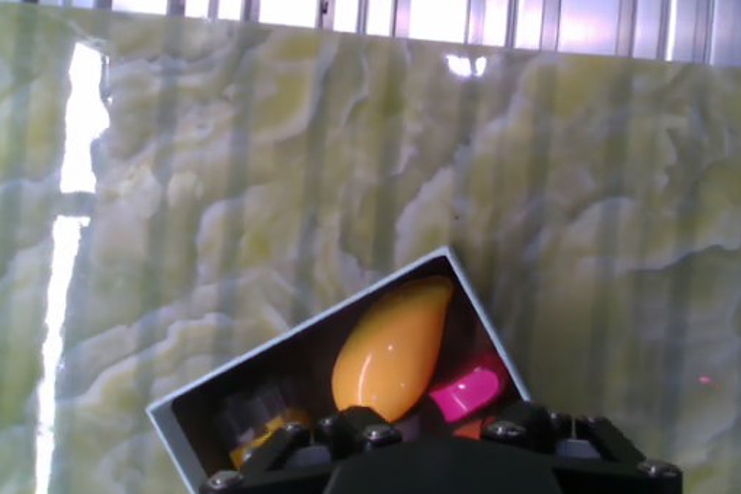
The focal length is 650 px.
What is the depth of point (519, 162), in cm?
34.6
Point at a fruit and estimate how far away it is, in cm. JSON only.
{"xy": [391, 347], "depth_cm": 31.3}
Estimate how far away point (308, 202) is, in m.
0.347
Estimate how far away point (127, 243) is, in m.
0.349
